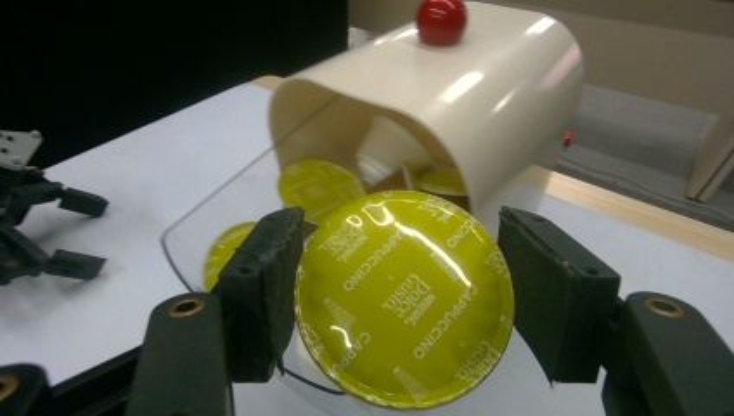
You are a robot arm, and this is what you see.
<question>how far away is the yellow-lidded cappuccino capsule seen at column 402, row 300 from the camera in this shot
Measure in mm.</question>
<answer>Approximately 85 millimetres</answer>
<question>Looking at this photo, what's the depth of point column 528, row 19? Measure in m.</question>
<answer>Approximately 0.224 metres</answer>
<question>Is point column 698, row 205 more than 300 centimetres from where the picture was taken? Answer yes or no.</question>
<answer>No</answer>
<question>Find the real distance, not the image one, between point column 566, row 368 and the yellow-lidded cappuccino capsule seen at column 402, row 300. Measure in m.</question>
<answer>Approximately 0.035 metres</answer>
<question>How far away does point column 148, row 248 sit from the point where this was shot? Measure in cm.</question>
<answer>Approximately 37.8 centimetres</answer>
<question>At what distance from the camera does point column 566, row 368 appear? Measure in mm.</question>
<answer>Approximately 74 millimetres</answer>
